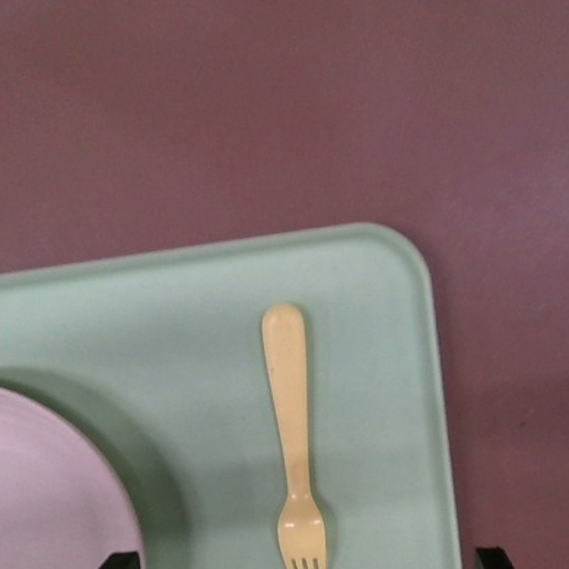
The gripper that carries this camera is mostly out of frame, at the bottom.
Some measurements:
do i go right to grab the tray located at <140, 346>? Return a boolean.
false
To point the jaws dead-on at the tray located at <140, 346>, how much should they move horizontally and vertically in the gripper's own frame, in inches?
Aligning the claw with the tray located at <140, 346> in the end effector's frame takes 3.9 in to the left and 1.8 in up.
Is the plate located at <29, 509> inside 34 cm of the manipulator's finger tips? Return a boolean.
true
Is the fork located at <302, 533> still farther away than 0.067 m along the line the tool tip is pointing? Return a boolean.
true
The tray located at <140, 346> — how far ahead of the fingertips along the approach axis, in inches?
Around 5.7 in to go.
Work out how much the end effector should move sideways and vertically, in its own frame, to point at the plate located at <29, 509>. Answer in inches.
Move 6.6 in to the left and 1.8 in down.
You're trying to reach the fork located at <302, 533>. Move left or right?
Left, judging by the image.
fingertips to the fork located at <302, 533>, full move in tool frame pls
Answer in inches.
The hand-frame displacement from the fingertips to the fork located at <302, 533> is 0.5 in to the left, 2.1 in down and 5.3 in forward.
